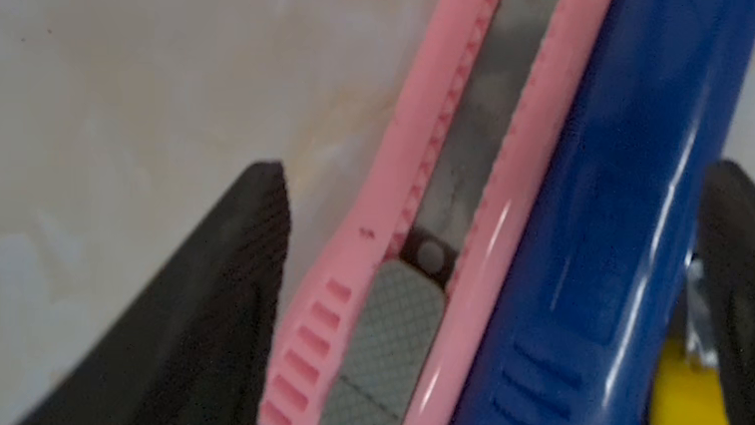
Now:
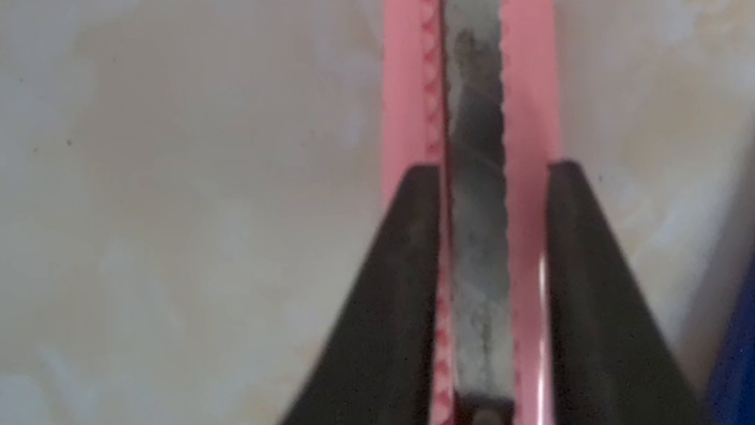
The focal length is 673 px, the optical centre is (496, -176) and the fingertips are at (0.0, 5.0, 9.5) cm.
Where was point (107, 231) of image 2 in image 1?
[85, 106]
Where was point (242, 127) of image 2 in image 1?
[194, 6]
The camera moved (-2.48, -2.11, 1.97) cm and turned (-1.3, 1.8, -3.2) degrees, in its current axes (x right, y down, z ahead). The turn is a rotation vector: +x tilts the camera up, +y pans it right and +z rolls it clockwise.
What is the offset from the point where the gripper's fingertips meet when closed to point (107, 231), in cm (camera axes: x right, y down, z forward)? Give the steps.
Match in image 1: (85, 106)
Lens distortion: small
Corrected for the turn = (85, 106) rotated by (1.3, -1.8, 3.2) degrees = (44, 70)
Shift in y = 70 − 231 = -161 px
Pixels from centre = 70 − (-176) = 246 px
Depth = (focal length × move down − pixels from centre × move ahead) / shift = (673 × (-2.11) − 246 × 1.97) / (-161) = (-1420.03 − 484.62) / (-161) = -1904.65 / (-161) = 11.8 cm
Right of the camera ≈ -6.8 cm
Down from the camera ≈ 6.7 cm
From the fingertips = (right, down, depth) − fingertips = (-6.8, 6.7, 11.8) − (0.0, 5.0, 9.5) = (-6.8, 1.7, 2.3) cm
Is that point where the fingertips would close? no
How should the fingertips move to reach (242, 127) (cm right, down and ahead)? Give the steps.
Match in image 1: (194, 6)
Lens distortion: small
Corrected for the turn = (194, 6) rotated by (1.3, -1.8, 3.2) degrees = (161, -26)
Shift in y = -26 − 127 = -153 px
Pixels from centre = -26 − (-176) = 150 px
Depth = (focal length × move down − pixels from centre × move ahead) / shift = (673 × (-2.11) − 150 × 1.97) / (-153) = (-1420.03 − 295.5) / (-153) = -1715.53 / (-153) = 11.2 cm
Right of the camera ≈ -4.2 cm
Down from the camera ≈ 4.7 cm
From the fingertips = (right, down, depth) − fingertips = (-4.2, 4.7, 11.2) − (0.0, 5.0, 9.5) = (-4.2, -0.3, 1.7) cm
Is that point where the fingertips would close? no
